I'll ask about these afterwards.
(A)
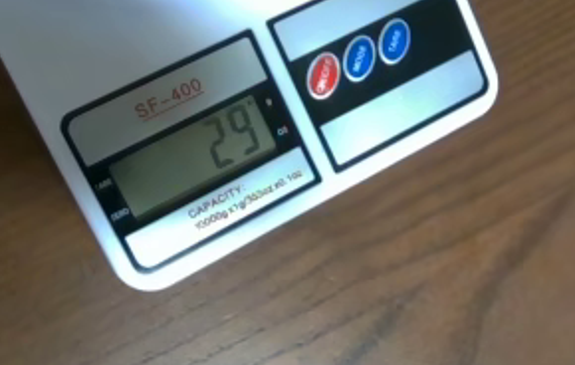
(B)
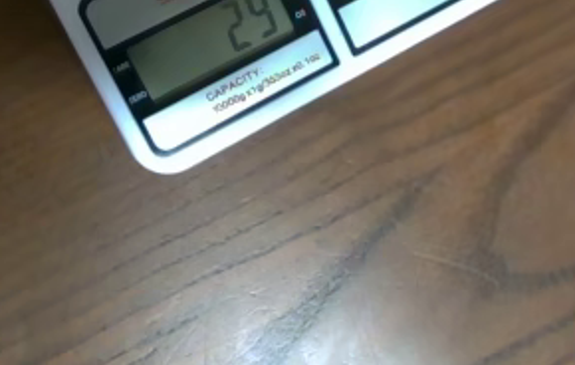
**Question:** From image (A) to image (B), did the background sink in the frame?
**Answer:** no

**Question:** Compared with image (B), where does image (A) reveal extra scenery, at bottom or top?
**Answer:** top

